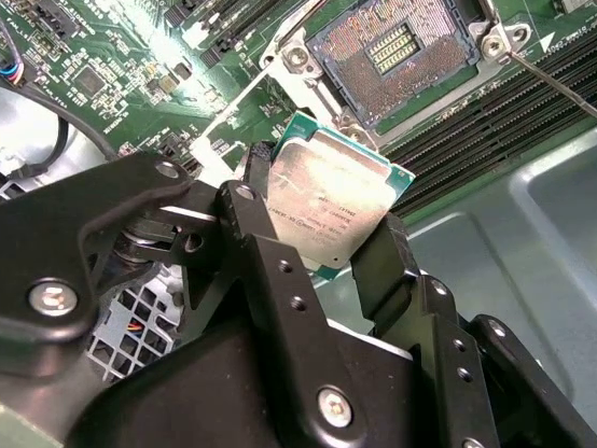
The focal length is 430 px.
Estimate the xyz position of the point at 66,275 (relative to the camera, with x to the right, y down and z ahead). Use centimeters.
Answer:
(-3.7, 0.8, 6.6)

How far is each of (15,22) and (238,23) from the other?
98mm

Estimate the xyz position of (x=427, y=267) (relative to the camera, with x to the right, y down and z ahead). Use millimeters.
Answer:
(66, 22, 219)

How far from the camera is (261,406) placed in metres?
0.066

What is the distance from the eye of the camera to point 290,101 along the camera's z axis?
7.97 inches

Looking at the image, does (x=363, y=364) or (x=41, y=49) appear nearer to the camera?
(x=363, y=364)

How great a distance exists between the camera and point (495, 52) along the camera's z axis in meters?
0.182

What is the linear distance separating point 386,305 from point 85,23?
0.565 ft

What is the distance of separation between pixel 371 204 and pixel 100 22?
14.2cm

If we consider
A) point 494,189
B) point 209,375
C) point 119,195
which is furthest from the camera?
point 494,189

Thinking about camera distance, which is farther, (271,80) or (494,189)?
(494,189)

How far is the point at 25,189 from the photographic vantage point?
23.8cm

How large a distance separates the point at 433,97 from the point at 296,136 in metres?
0.092

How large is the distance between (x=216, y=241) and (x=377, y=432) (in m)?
0.065

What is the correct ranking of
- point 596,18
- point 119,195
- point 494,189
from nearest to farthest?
1. point 119,195
2. point 596,18
3. point 494,189

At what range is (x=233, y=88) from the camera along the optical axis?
199mm

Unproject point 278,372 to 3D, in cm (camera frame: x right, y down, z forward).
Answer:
(-0.3, 2.3, 6.8)

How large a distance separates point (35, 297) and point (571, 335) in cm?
16.6

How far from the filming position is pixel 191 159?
0.209 metres

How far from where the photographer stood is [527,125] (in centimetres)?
20.7

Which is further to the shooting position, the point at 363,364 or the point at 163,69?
the point at 163,69

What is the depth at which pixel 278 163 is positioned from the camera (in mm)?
141

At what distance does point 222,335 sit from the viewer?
2.97 inches
